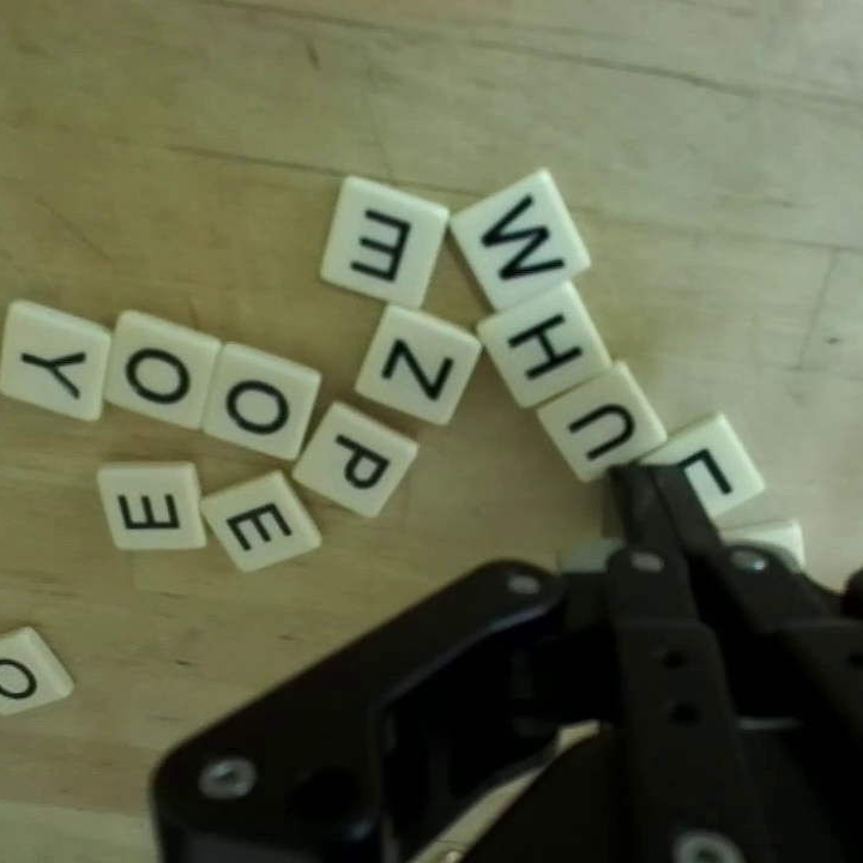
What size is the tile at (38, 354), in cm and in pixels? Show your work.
Actual size: about 1.9 cm
Endpoints: (3, 344), (104, 375)
Size in the image = sqrt((104 - 3)^2 + (375 - 344)^2) = 106 px
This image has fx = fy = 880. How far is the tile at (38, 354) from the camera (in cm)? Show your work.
Depth = focal length * actual size / size in the image = 880 * 1.9 / 106 = 15.8 cm
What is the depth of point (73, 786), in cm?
21.4
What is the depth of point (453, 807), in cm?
11.0
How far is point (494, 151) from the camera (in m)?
0.147
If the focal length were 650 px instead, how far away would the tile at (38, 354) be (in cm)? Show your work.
Depth = focal length * actual size / size in the image = 650 * 1.9 / 106 = 11.7 cm
